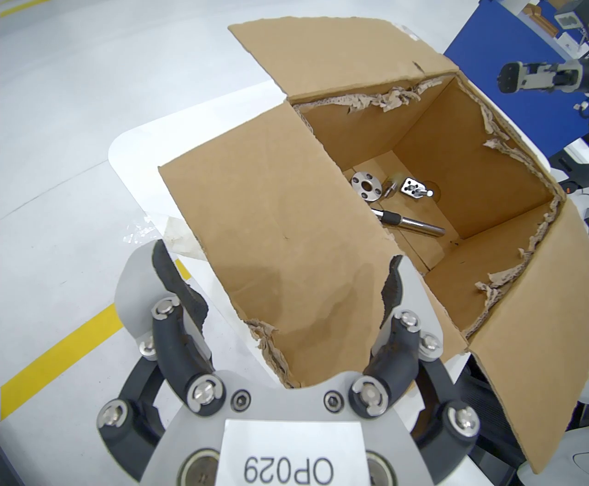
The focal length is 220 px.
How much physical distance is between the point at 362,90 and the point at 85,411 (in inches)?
44.33

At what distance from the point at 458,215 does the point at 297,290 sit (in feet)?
1.245

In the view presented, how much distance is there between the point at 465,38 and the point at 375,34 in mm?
992

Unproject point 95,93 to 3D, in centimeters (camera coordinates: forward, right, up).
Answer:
(108.7, -102.0, 82.7)

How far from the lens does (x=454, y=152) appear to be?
338mm

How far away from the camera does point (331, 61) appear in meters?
0.217

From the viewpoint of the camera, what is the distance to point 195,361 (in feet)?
0.224

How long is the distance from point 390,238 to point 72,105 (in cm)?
164.6

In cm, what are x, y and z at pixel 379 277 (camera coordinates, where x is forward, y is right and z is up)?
(14.9, 6.4, -2.0)

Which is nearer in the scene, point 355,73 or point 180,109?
point 355,73

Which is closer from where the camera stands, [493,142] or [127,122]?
[493,142]

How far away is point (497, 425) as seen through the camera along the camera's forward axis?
1.895 feet

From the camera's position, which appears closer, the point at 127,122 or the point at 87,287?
the point at 87,287

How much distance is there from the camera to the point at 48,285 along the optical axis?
76.6cm

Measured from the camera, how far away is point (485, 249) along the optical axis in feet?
0.897

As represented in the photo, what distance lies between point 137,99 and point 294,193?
58.00 inches

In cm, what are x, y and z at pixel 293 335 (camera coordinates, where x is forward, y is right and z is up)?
(13.9, 0.5, -5.6)

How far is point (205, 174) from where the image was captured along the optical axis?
16.3 cm

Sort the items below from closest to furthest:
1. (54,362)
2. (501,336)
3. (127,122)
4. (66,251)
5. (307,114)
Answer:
(501,336), (307,114), (54,362), (66,251), (127,122)

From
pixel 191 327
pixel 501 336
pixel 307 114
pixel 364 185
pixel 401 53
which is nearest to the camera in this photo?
pixel 191 327

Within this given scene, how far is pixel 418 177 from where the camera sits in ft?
1.335

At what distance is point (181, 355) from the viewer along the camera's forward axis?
2.65 inches
